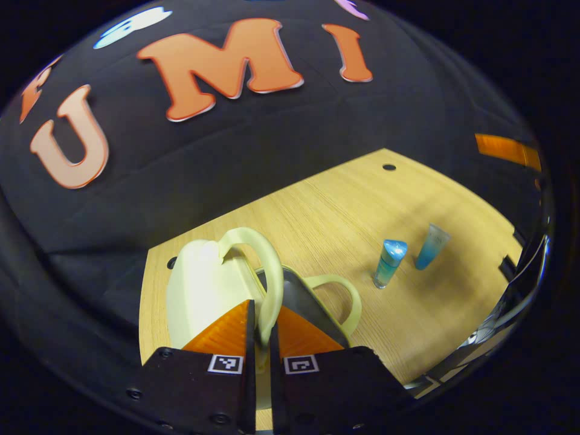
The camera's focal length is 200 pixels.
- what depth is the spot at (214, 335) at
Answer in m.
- The depth is 0.073 m.
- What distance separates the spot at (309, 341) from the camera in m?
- It's about 0.077 m away.
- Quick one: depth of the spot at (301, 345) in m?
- Maybe 0.073 m.
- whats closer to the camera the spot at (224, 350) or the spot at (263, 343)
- Closer: the spot at (224, 350)
